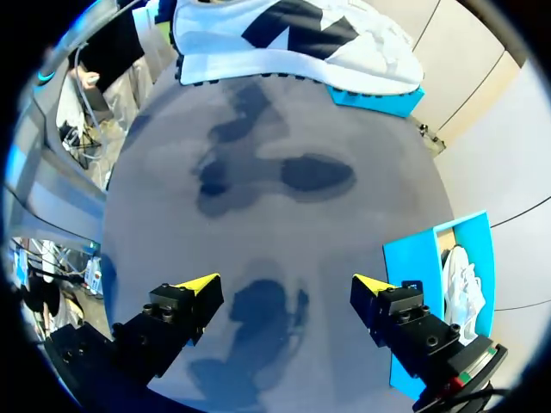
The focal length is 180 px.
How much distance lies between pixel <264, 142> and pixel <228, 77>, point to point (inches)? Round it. 10
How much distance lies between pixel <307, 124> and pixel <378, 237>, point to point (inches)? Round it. 12
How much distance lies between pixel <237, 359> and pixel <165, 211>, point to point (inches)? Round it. 12
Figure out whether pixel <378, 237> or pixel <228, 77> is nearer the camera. pixel <228, 77>
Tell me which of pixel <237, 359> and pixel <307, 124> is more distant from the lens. pixel <307, 124>
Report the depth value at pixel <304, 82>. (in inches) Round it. 19
